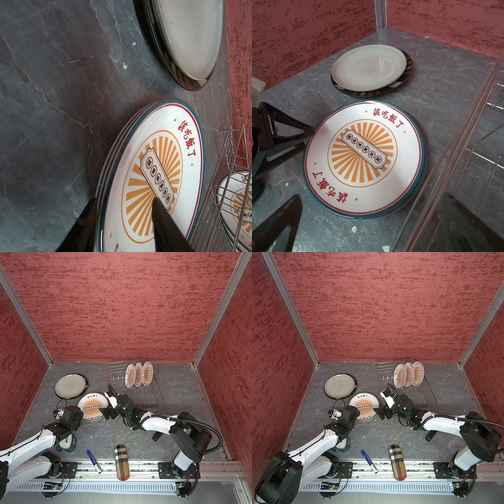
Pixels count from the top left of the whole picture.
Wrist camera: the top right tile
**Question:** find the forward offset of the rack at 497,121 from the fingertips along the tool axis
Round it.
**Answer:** about 17 cm

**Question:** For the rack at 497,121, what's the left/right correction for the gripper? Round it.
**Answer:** right by 24 cm

